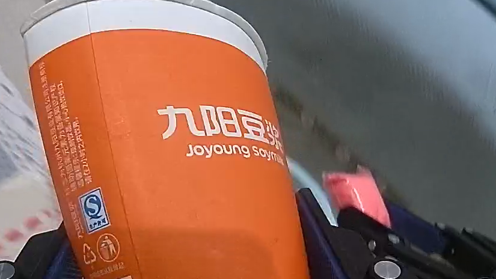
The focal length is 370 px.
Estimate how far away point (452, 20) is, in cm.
49.1
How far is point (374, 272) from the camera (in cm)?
7.2
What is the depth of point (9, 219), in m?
0.168
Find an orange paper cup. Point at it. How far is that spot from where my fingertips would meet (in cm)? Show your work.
Where the fingertips would meet: at (195, 202), depth ≈ 13.1 cm
Orange paper cup: at (173, 189), depth ≈ 8.5 cm
Ahead = object depth - fingertip depth = 8.5 - 13.1 = -4.6 cm
Right of the fingertips ≈ -0.5 cm
Down from the fingertips ≈ -1.5 cm
Distance = √(ahead² + right² + down²) = √((-4.6)² + (-0.5)² + (-1.5)²) = 4.9 cm
